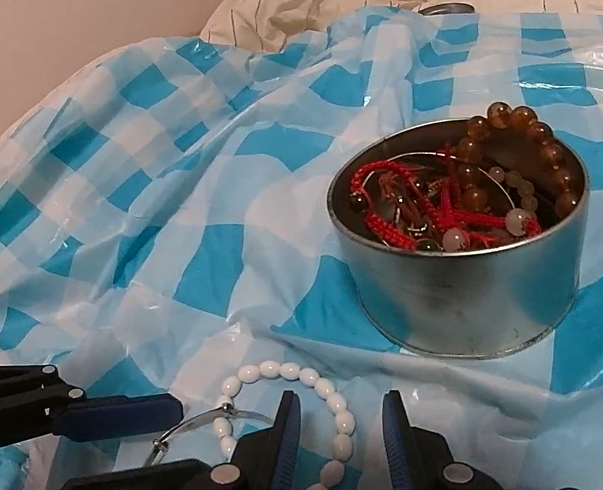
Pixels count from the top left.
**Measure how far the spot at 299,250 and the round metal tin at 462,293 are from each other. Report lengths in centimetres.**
10.4 cm

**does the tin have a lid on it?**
No, the tin is open at the top.

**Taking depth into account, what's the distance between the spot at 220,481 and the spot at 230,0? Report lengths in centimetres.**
90.0 cm

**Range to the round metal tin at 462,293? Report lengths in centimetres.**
10.1 cm

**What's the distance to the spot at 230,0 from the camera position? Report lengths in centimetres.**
71.1 cm

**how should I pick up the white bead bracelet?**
Pinch it gently by a few beads and lift slowly so the string isn't strained.

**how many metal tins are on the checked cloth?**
Just one

